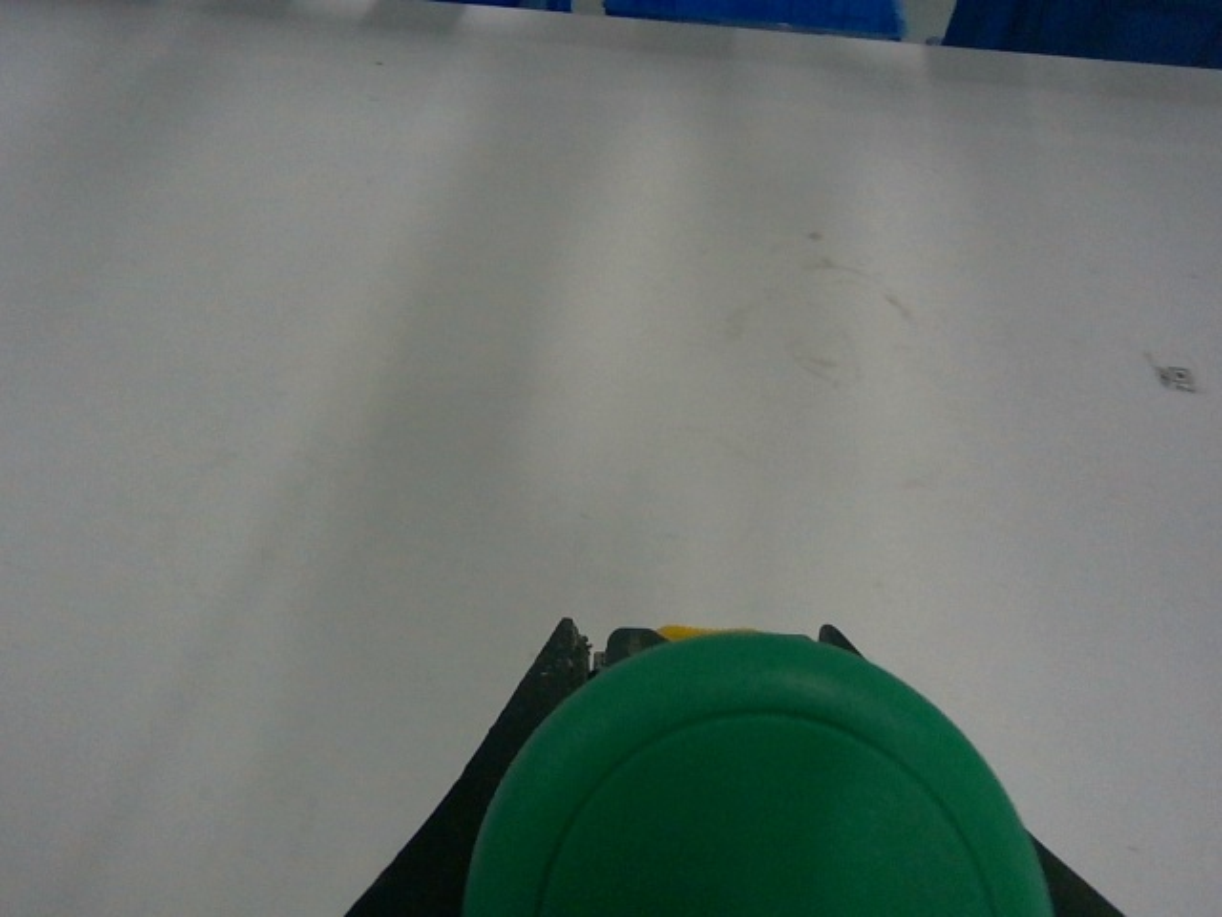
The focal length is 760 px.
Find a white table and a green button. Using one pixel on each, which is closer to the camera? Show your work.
White table: pixel (480, 344), depth ≈ 31.5 cm
Green button: pixel (755, 784), depth ≈ 5.9 cm
Compare the depths: 5.9 < 31.5
Closer: green button
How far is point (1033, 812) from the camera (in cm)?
22.4
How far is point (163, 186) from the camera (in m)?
0.367
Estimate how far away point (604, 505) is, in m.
0.273
